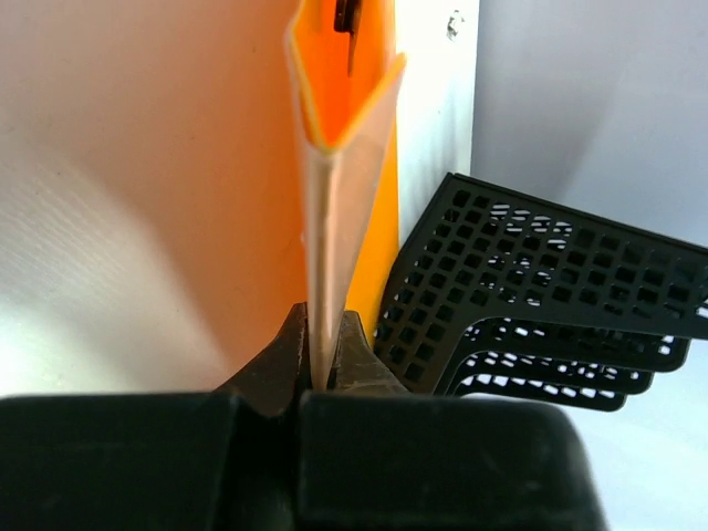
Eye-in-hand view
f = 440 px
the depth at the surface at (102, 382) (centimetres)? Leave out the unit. 17.4
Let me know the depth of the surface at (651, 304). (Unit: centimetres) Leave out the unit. 35.9
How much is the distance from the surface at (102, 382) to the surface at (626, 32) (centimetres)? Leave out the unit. 43.0
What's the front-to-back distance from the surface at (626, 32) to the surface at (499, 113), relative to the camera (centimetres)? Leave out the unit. 13.0
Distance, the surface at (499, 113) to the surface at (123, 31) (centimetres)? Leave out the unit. 42.5
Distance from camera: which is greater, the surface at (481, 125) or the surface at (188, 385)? surface at (481, 125)
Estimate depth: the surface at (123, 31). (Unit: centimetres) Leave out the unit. 13.0
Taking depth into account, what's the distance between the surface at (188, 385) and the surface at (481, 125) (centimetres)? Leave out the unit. 42.8
